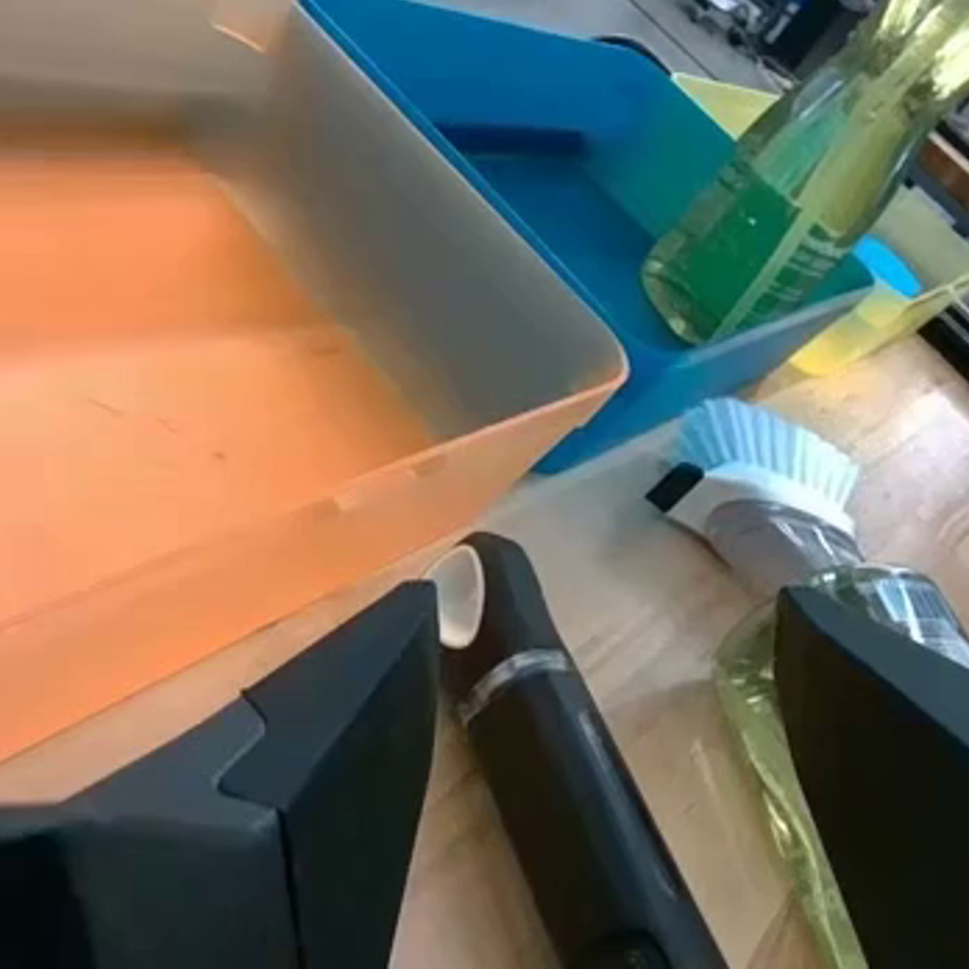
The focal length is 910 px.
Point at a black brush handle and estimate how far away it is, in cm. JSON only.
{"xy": [536, 733], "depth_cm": 20.6}
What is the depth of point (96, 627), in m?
0.145
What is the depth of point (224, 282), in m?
0.291
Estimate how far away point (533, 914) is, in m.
0.206
